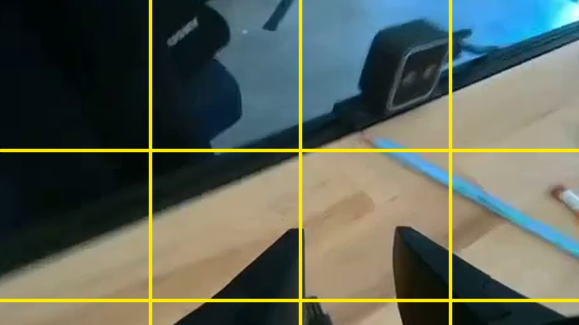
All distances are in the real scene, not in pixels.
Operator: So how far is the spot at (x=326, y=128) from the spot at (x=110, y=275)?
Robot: Roughly 14.4 cm.
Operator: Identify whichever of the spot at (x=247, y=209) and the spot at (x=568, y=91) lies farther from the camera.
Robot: I think the spot at (x=568, y=91).
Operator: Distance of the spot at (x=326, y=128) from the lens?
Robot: The spot at (x=326, y=128) sits about 25.2 cm away.
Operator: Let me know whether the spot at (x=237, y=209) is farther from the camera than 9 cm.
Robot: Yes.
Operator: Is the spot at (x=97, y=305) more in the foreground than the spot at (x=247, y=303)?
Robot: No.
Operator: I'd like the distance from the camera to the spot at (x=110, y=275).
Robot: Its depth is about 17.8 cm.
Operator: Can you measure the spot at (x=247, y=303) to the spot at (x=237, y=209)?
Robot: My estimate is 14.3 cm.
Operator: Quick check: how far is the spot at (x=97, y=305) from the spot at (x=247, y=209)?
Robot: It comes to 7.9 cm.
